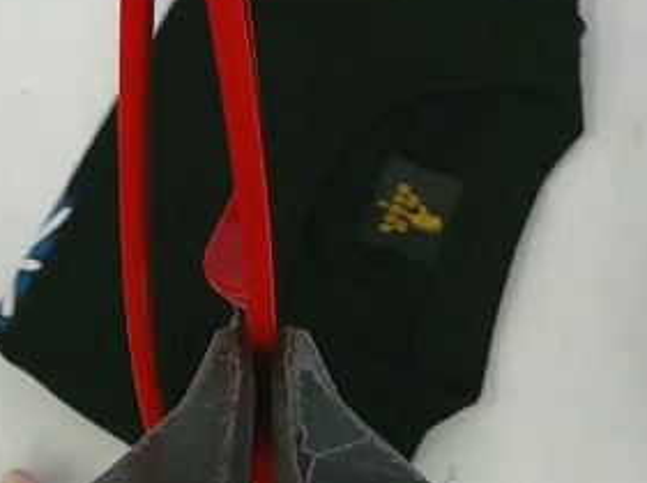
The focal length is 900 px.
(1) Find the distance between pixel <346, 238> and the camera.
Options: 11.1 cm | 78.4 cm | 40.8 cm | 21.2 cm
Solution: 40.8 cm
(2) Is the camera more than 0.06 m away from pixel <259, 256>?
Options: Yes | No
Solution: Yes
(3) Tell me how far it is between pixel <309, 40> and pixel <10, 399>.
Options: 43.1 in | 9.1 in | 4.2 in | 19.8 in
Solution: 9.1 in
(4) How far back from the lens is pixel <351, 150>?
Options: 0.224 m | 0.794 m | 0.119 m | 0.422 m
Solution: 0.422 m
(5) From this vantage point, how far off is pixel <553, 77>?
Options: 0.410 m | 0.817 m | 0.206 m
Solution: 0.410 m
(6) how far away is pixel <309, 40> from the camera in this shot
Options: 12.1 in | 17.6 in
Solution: 17.6 in
